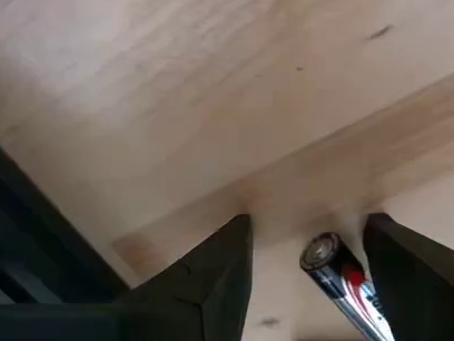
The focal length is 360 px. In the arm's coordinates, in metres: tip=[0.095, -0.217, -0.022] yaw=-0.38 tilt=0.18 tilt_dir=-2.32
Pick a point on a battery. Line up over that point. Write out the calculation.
Battery: pixel (331, 264)
Spot straight below the gripper: (308, 231)
Gap right in the image ≈ 0.005 m
Gap up in the image ≈ 0.003 m
Image right, in the arm's axes = (cos(yaw), sin(yaw)) = (cos(-0.38), sin(-0.38)) = (0.929, -0.371)
Image up, in the arm's axes = (-sin(yaw), cos(yaw)) = (0.371, 0.929)
Move = gap right × image right + gap up × image up = 0.005 × (0.929, -0.371) + 0.003 × (0.371, 0.929) = (0.006, 0.001) m
Goal = tip + move = (0.095, -0.217) + (0.006, 0.001) = (0.101, -0.216) m
Length of the move = √(0.006² + 0.001²) = 0.006 m
Lined up before moving (within 0.02 m)? 0.006 < 0.02, so yes
